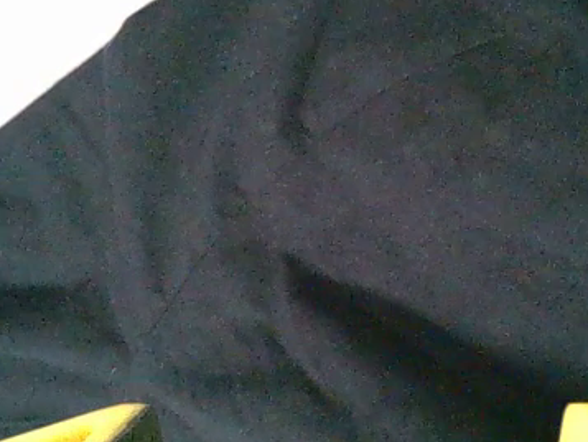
Question: Taking 400 millimeters as the threshold, is pixel (229, 190) beyond it from the camera?
Answer: No.

Question: Taking 300 millimeters as the threshold, is pixel (379, 104) beyond it from the camera?
Answer: No.

Question: Taking 70 millimeters as the threshold, is pixel (514, 202) beyond it from the camera?
Answer: Yes.

Question: Taking 100 millimeters as the threshold, is pixel (577, 305) beyond it from the camera?
Answer: Yes.

Question: Taking 100 millimeters as the threshold, is pixel (583, 434) beyond it from the camera?
Answer: No.

Question: Taking 390 millimeters as the threshold, is pixel (264, 396) beyond it from the camera?
Answer: No.

